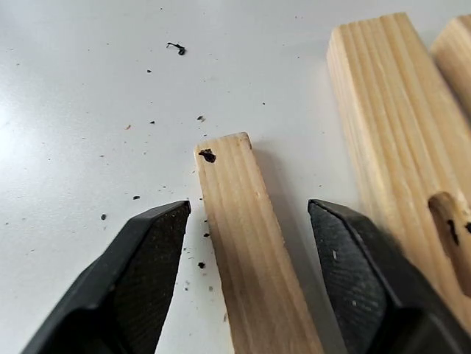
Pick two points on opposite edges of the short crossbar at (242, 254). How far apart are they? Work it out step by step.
True size: about 2.7 cm
Edge pixels: (217, 264), (283, 240)
Apparent size = sqrt((283 - 217)^2 + (264 - 240)^2) = 70 px
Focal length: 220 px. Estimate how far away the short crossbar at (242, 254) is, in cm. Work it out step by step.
Depth = focal length * true size / apparent size = 220 * 2.7 / 70 = 8.5 cm
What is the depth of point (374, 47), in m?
0.10
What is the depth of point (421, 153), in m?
0.09
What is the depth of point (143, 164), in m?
0.11
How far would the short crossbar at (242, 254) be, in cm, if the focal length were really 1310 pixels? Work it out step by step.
Depth = focal length * true size / apparent size = 1310 * 2.7 / 70 = 50.5 cm
